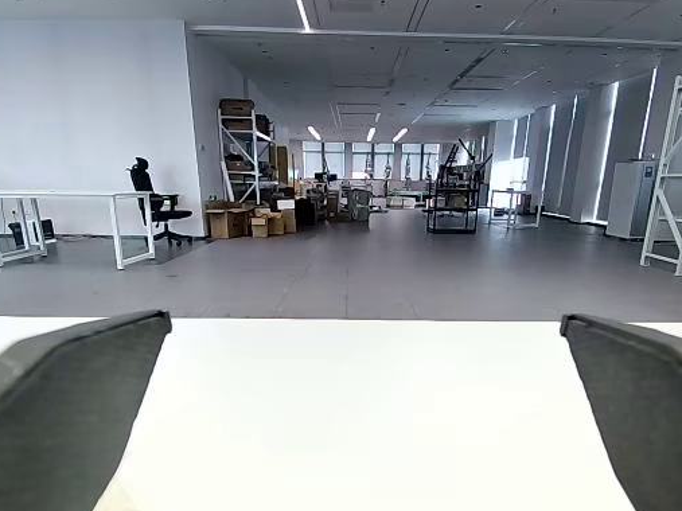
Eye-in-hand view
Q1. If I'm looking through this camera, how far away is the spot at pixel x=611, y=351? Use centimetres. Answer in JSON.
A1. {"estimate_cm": 7.2}

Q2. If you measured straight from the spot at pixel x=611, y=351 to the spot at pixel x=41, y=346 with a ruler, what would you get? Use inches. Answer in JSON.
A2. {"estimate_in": 3.8}

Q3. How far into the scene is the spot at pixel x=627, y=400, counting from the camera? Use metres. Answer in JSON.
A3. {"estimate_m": 0.067}

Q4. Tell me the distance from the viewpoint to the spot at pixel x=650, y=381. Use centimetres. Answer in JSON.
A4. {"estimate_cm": 6.2}

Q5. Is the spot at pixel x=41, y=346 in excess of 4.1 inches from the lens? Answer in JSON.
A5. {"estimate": false}

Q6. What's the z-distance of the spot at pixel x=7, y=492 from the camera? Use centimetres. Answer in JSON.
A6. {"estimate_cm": 5.2}

